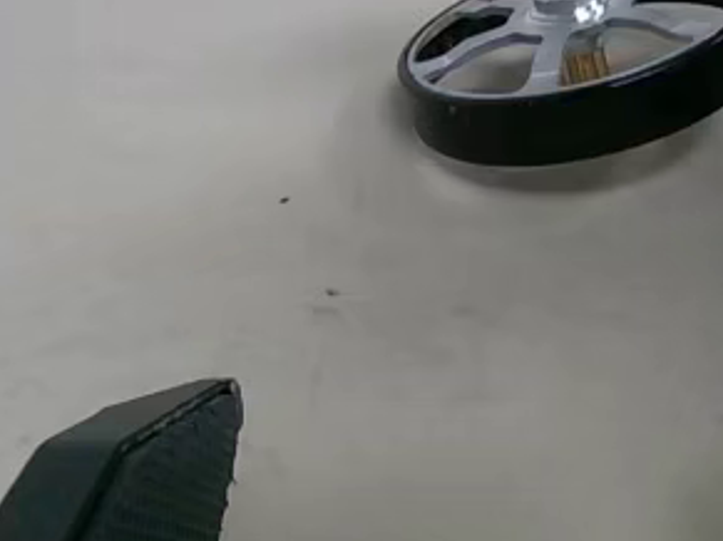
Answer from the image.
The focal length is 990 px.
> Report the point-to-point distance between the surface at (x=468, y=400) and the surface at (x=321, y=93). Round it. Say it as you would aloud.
eleven centimetres
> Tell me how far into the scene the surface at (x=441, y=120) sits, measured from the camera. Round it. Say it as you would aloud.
twenty-two centimetres
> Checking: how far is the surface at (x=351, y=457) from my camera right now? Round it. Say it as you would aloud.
sixteen centimetres
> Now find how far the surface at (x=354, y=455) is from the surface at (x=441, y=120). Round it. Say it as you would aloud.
nine centimetres
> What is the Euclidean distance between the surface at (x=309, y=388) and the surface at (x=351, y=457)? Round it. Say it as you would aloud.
two centimetres
